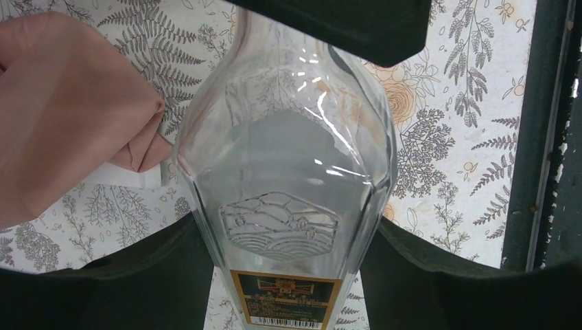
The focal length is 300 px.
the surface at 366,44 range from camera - 2.7 inches.
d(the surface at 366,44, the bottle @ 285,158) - 1.4 inches.
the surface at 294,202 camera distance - 3.5 inches.
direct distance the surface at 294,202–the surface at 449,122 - 8.9 inches.
